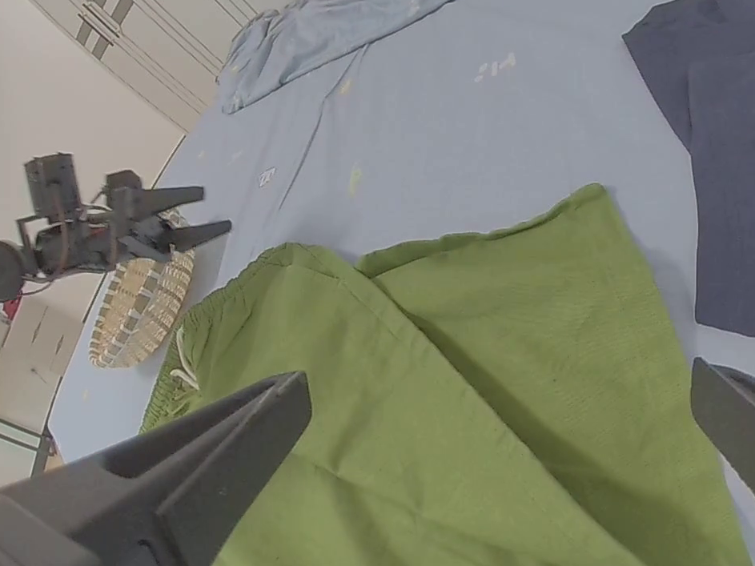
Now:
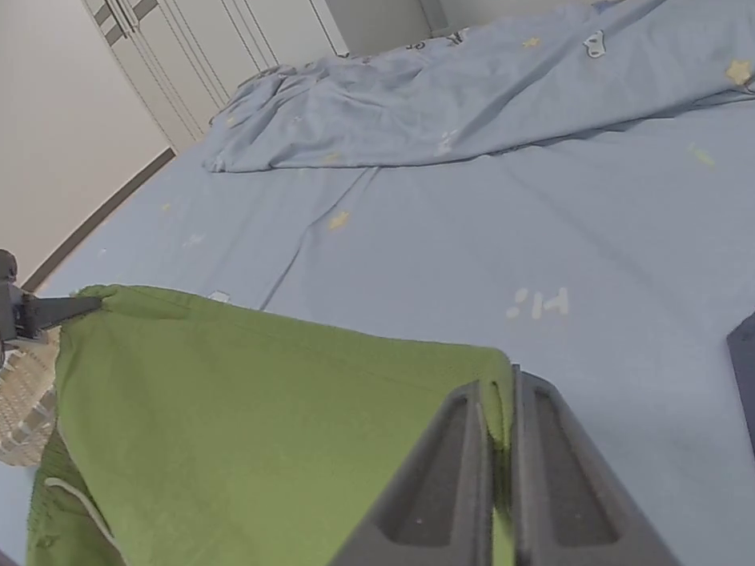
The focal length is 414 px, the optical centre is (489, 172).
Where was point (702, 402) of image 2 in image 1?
[611, 77]
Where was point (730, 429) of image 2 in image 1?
[632, 85]
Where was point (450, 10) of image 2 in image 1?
out of view
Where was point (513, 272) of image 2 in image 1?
[476, 58]
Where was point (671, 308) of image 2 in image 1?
[585, 37]
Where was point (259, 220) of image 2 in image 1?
[284, 117]
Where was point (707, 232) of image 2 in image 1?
out of view
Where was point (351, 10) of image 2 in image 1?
out of view
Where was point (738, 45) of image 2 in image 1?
out of view
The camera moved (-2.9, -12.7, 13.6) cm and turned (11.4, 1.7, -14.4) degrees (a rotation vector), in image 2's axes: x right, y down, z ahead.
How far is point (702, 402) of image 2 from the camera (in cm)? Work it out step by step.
In image 1: (611, 77)
Lens distortion: too large to triangulate
Depth ≈ 21.9 cm
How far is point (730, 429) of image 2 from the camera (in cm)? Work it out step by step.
In image 1: (632, 85)
Lens distortion: too large to triangulate
Depth ≈ 19.9 cm
